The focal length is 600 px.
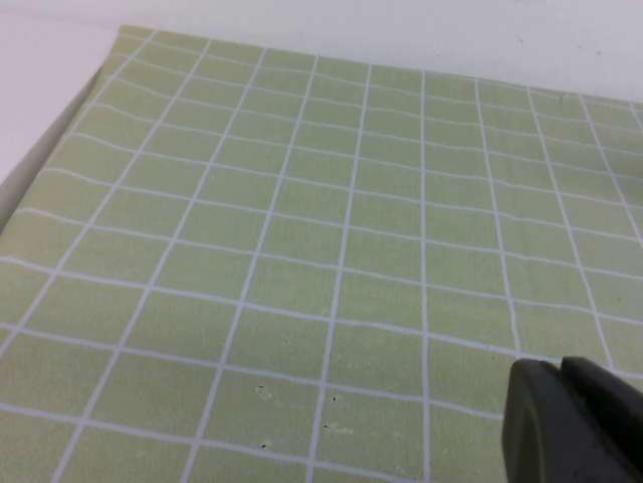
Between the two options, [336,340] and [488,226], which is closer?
[336,340]

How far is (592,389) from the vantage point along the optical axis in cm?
9.7

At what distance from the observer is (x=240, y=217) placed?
39.4 cm

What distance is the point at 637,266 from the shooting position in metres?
0.401

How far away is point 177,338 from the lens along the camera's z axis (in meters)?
0.312

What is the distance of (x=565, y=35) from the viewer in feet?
1.856

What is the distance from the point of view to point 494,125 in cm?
54.1

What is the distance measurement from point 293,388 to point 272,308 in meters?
0.055

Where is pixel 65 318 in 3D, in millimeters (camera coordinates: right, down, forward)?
(-129, 35, 314)

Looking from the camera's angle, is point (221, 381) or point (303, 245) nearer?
point (221, 381)

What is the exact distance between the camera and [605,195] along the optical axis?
46.8 centimetres

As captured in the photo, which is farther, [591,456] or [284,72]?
[284,72]

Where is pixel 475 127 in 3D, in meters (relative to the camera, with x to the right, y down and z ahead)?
(0.139, -0.107, 0.534)

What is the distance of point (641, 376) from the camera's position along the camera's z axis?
0.329 meters

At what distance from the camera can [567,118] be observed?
0.570 m

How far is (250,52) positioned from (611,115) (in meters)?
0.352

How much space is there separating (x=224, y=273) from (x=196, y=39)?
13.42 inches

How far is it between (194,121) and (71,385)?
0.850 ft

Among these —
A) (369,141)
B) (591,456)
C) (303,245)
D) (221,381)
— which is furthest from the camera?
(369,141)

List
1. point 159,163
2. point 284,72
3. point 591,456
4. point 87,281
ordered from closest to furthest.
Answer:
point 591,456 < point 87,281 < point 159,163 < point 284,72

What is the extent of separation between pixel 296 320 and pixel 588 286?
18.6 centimetres

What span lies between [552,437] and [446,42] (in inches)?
21.77

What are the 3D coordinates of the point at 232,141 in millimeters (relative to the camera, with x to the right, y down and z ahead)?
(-65, -83, 467)
